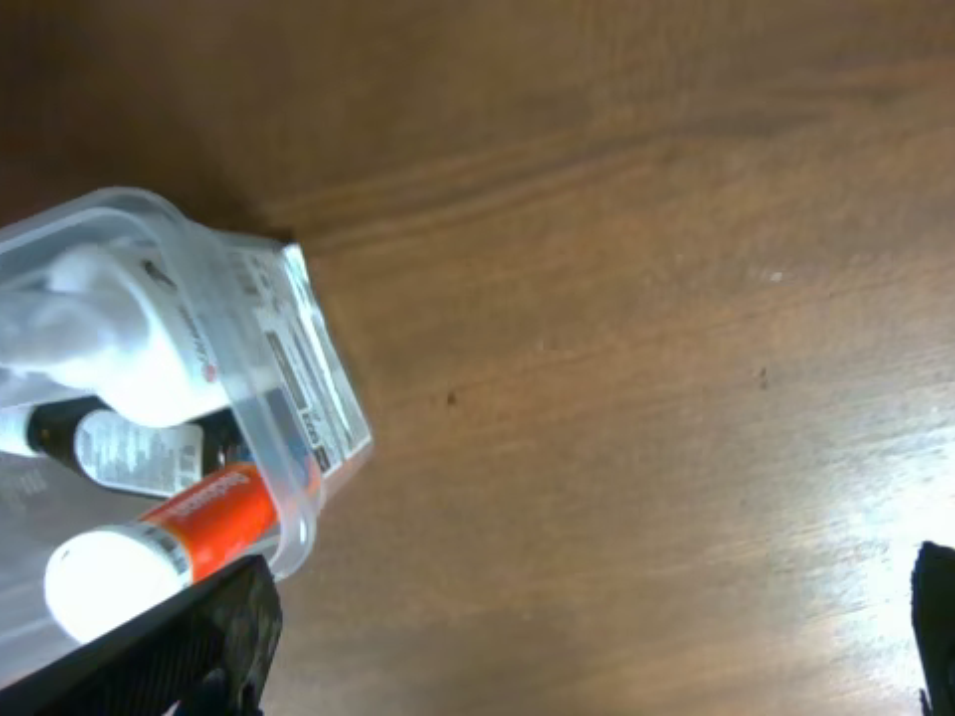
sideways offset the dark bottle vs gripper
Measure in cm.
From here, 18.3 centimeters left.
How far should the end effector advance along its axis to be level with the dark bottle? Measure in cm.
Looks like 15.7 centimeters.
